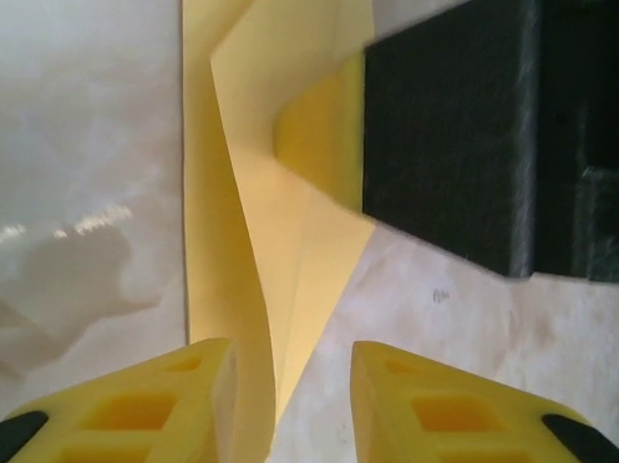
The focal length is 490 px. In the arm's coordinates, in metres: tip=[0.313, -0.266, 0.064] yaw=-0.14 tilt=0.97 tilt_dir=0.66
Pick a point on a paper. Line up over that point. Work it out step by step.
Paper: at (257, 143)
Going straight down, the gripper lands at: (159, 337)
Gap right in the image ≈ 0.029 m
Gap up in the image ≈ 0.058 m
Image right, in the arm's axes = (cos(yaw), sin(yaw)) = (cos(-0.14), sin(-0.14)) = (0.990, -0.140)
Image up, in the arm's axes = (-sin(yaw), cos(yaw)) = (0.140, 0.990)
Move = gap right × image right + gap up × image up = 0.029 × (0.990, -0.140) + 0.058 × (0.140, 0.990) = (0.037, 0.053) m
Target = tip + move = (0.313, -0.266) + (0.037, 0.053) = (0.350, -0.213) m
Length of the move = √(0.037² + 0.053²) = 0.065 m
Lined up before the move (within 0.02 m)? 0.065 ≥ 0.02, so no
